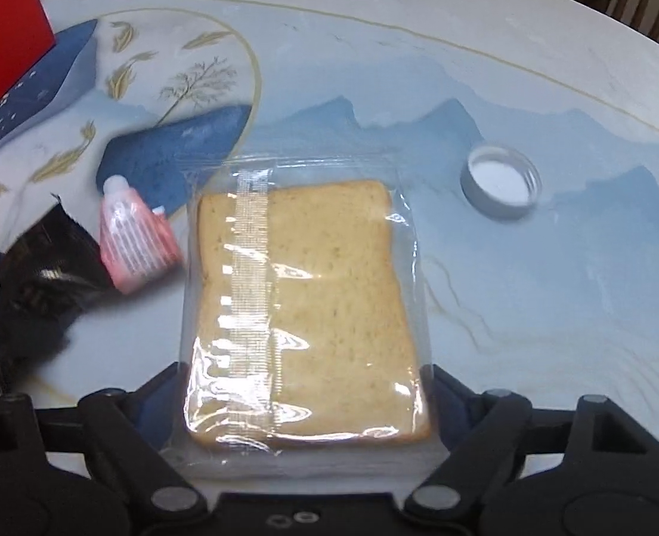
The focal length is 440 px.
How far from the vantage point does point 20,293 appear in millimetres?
140

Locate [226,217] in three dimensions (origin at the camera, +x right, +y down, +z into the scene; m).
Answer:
(-0.035, -0.017, 0.150)

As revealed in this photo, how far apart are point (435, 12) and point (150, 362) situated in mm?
310

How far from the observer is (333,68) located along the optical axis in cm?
25.2

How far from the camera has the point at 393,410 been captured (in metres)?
0.122

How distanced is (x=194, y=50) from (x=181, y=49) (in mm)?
10

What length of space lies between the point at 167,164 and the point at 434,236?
0.446 ft

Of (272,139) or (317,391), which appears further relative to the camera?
(272,139)

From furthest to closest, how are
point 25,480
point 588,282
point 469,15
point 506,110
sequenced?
point 469,15 → point 506,110 → point 588,282 → point 25,480

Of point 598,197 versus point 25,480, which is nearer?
point 25,480

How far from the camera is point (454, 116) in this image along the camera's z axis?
237mm

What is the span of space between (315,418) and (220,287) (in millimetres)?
50

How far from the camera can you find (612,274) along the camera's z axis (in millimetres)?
194

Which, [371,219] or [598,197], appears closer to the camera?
[371,219]

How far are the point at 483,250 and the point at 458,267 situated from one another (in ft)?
0.054

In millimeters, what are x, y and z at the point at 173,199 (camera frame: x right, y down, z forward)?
(-74, -33, 202)

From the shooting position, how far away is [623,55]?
0.300 metres

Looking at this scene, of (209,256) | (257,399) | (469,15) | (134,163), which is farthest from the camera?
(469,15)

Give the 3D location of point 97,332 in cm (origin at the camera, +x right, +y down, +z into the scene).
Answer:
(-9.8, 2.7, 16.9)

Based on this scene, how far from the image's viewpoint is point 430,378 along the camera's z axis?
0.415 feet

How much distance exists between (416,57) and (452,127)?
0.068 metres

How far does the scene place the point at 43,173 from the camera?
20.8cm

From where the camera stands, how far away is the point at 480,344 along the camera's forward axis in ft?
0.574
